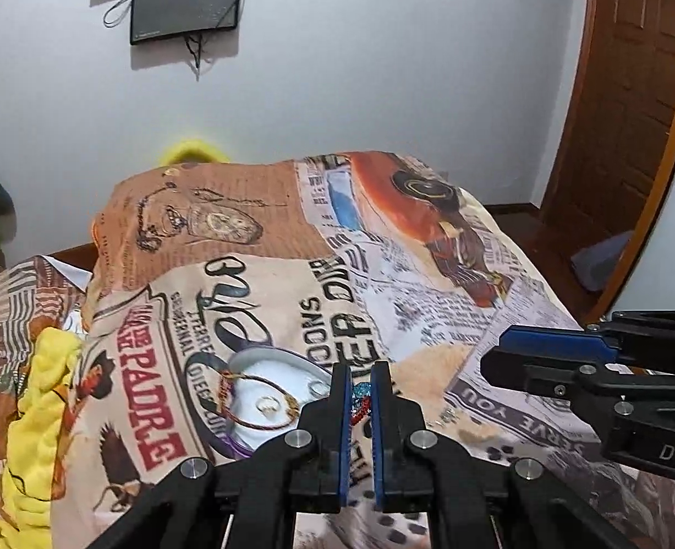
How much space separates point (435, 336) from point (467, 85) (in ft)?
5.206

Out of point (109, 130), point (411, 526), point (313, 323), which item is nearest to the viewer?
point (411, 526)

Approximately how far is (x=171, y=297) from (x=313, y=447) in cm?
38.0

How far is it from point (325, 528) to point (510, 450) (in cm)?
14.5

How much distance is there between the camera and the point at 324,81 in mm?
1223

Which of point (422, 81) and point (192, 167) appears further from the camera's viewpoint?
point (422, 81)

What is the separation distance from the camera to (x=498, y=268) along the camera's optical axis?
55.8 cm

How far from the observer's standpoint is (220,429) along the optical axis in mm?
239

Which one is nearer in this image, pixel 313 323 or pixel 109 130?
pixel 313 323

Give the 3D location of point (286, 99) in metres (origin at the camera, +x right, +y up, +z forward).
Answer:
(-0.213, 0.701, 1.224)

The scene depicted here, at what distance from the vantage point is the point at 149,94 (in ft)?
3.293

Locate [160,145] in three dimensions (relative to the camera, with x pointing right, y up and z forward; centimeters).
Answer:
(-70.4, 51.2, 113.8)

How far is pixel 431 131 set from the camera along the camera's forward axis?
1.526 meters

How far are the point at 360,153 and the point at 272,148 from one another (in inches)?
26.71

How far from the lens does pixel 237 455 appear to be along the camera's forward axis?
0.673 feet

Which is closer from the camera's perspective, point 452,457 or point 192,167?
point 452,457

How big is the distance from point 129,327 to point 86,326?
0.251 metres

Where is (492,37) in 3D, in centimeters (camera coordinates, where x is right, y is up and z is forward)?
(74.8, 121.7, 126.6)

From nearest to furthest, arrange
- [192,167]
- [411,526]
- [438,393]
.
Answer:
[411,526], [438,393], [192,167]

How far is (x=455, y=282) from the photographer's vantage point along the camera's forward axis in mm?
472

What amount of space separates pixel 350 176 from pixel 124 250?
49.3 centimetres

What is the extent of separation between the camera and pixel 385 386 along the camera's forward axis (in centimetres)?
10.2

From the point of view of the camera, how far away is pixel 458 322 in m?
0.347
